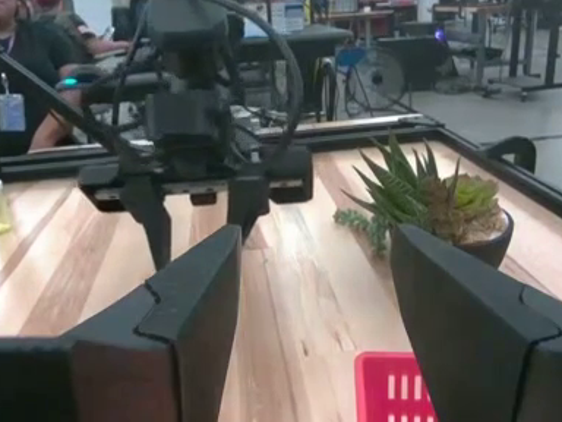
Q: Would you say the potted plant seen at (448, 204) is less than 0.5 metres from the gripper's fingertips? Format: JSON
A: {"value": true}
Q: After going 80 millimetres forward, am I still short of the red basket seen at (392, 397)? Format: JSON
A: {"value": true}
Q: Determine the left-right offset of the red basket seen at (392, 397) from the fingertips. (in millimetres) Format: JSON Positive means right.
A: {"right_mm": 55}
